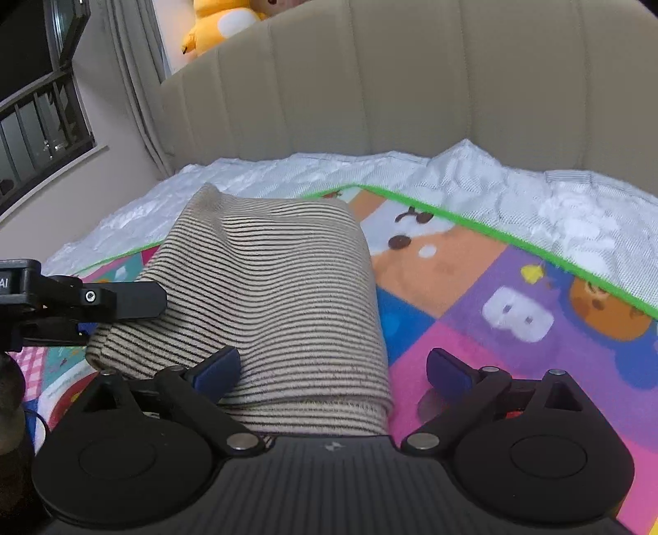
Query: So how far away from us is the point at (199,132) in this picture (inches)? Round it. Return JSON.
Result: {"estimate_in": 29}
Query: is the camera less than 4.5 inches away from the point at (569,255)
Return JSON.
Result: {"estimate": false}
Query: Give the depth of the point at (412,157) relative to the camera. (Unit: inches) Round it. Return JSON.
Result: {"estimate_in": 18}
